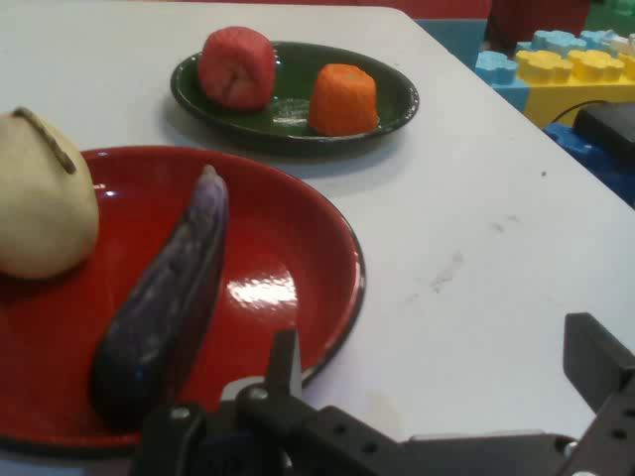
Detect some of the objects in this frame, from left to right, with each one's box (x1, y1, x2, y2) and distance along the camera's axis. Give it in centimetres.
1. red plate: [0, 147, 364, 456]; 37.7 cm
2. pale yellow pear: [0, 108, 98, 279]; 31.3 cm
3. black plastic object: [89, 166, 228, 429]; 26.2 cm
4. green oval plate: [171, 42, 419, 155]; 53.7 cm
5. red apple: [197, 27, 276, 110]; 52.6 cm
6. orange carrot piece: [309, 63, 378, 136]; 50.8 cm
7. blue toy block: [474, 52, 529, 113]; 134.5 cm
8. yellow toy block: [516, 51, 635, 128]; 141.3 cm
9. blue toy block: [516, 30, 587, 58]; 154.8 cm
10. blue toy block: [545, 123, 635, 206]; 105.9 cm
11. black plastic object: [573, 102, 635, 171]; 103.4 cm

